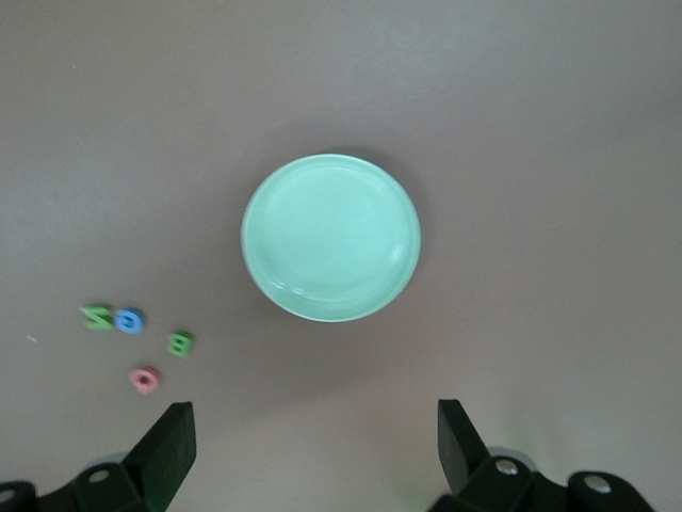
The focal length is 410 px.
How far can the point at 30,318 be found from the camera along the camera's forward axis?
0.532m

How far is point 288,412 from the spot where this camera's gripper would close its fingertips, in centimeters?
44.5

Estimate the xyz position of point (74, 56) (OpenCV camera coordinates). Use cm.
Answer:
(-28.2, -21.1, 42.8)

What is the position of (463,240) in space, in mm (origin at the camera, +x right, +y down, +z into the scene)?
(142, -20, 489)

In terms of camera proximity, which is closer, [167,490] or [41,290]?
[167,490]

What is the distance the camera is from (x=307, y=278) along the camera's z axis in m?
0.503

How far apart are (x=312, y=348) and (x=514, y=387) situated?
0.278 m

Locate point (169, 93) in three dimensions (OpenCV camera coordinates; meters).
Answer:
(-0.186, -0.176, 0.439)

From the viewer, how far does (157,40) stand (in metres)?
0.422

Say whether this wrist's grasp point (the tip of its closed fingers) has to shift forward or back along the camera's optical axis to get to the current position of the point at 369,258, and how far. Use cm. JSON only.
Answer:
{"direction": "forward", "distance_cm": 33.1}

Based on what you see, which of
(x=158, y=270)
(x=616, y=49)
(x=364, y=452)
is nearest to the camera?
(x=616, y=49)

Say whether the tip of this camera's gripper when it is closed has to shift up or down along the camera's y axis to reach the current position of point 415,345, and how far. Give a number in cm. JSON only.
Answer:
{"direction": "down", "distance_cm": 5.4}

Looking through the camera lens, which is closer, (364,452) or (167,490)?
(167,490)

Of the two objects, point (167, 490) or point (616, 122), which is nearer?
point (167, 490)

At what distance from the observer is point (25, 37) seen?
1.388 ft

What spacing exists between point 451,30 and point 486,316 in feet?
1.084

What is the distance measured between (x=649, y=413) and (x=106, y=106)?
0.791 metres

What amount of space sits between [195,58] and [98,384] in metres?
0.448

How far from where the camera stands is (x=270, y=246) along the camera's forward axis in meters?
0.489

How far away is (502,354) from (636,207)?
9.30 inches

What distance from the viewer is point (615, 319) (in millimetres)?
520

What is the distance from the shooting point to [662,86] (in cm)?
42.9

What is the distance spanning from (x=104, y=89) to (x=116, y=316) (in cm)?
27.4

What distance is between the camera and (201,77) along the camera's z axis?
0.433 m

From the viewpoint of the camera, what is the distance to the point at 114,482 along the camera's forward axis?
10.1 centimetres

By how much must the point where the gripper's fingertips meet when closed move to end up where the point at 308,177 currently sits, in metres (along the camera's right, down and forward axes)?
(-0.028, -0.149, 0.298)

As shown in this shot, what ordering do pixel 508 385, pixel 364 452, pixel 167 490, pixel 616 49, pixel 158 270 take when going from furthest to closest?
pixel 364 452 → pixel 508 385 → pixel 158 270 → pixel 616 49 → pixel 167 490
